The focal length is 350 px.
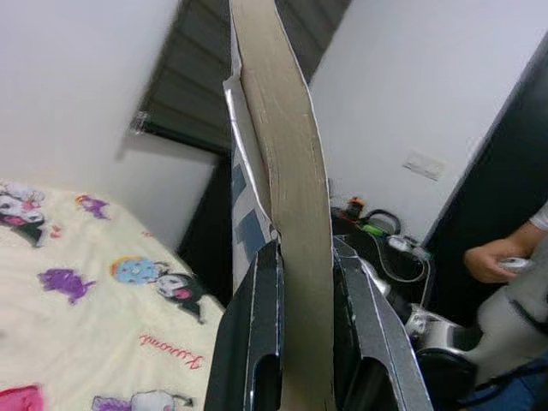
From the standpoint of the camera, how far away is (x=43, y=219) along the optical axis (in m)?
0.924

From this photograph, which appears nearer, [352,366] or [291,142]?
[352,366]

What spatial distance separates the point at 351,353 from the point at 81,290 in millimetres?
849

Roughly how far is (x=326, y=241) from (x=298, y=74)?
1.91 inches

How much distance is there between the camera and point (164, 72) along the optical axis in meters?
1.140

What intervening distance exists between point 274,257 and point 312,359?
26mm

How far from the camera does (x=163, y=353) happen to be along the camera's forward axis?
72.9cm

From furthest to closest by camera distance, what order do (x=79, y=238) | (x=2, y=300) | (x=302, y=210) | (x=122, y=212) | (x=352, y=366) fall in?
(x=122, y=212)
(x=79, y=238)
(x=2, y=300)
(x=302, y=210)
(x=352, y=366)

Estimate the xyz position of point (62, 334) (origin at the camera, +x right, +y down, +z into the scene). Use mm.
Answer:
(-395, 245, 639)

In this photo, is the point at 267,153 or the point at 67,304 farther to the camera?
the point at 67,304

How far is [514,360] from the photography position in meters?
0.338

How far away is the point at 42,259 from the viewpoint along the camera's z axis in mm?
795

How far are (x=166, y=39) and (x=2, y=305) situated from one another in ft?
2.914

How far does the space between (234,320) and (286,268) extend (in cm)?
2.1

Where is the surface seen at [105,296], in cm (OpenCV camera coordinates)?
(-39.1, 21.6, 79.2)

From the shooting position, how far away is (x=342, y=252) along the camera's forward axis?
9.1 cm

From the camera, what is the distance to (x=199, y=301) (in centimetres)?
95.5

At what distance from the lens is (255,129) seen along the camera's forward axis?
0.108 meters

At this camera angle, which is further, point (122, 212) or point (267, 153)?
point (122, 212)

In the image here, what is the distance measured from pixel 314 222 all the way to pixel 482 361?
0.373 m

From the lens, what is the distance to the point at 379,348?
66 millimetres

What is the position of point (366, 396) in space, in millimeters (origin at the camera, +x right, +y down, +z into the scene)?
(18, 38, 67)

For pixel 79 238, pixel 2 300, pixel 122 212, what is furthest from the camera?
pixel 122 212
